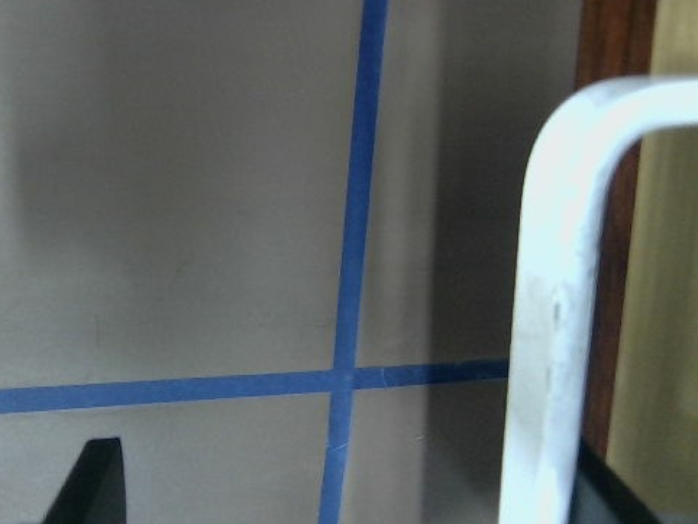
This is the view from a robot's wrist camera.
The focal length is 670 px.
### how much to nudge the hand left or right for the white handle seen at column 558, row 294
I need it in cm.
right: 5 cm

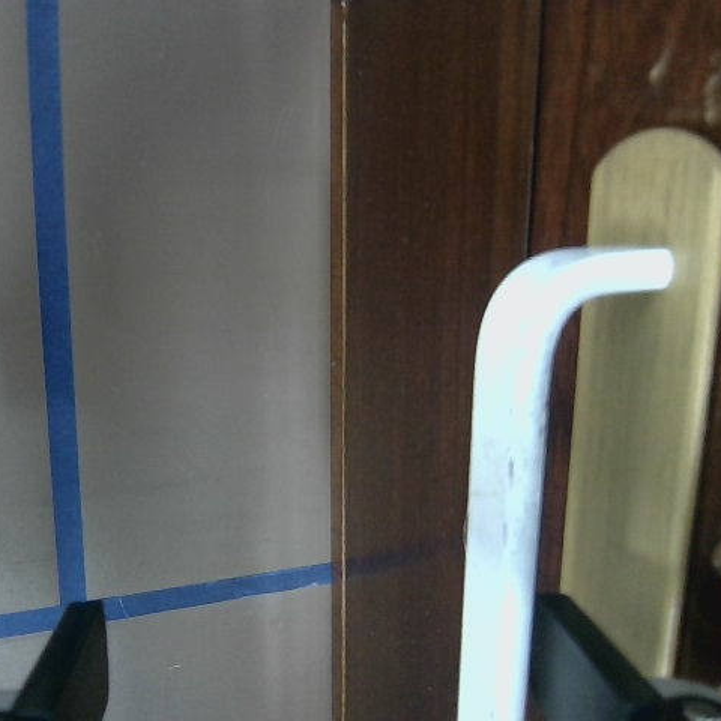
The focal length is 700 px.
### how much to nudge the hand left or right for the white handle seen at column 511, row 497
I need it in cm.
right: 3 cm

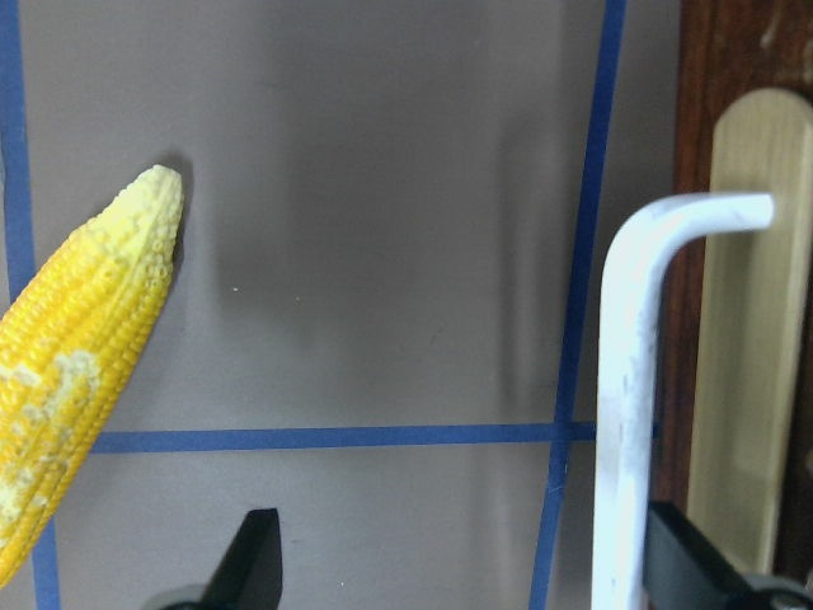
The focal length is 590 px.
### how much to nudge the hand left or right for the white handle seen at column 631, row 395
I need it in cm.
right: 4 cm

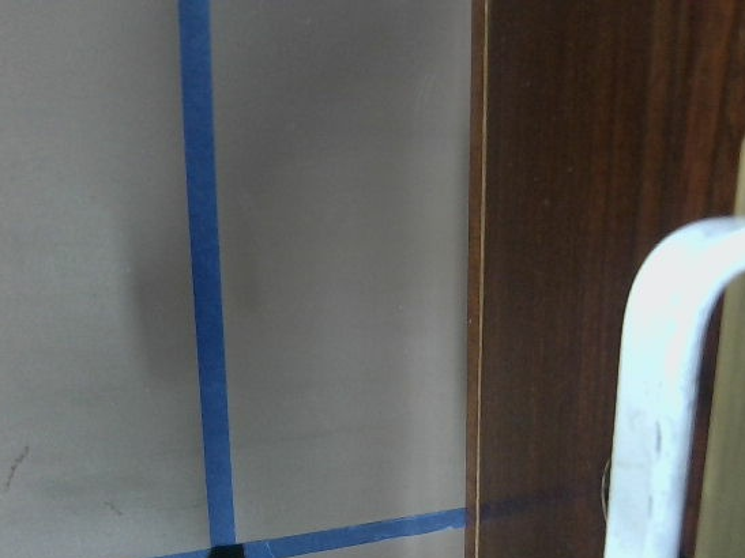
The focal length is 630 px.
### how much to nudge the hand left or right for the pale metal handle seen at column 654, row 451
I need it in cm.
right: 4 cm

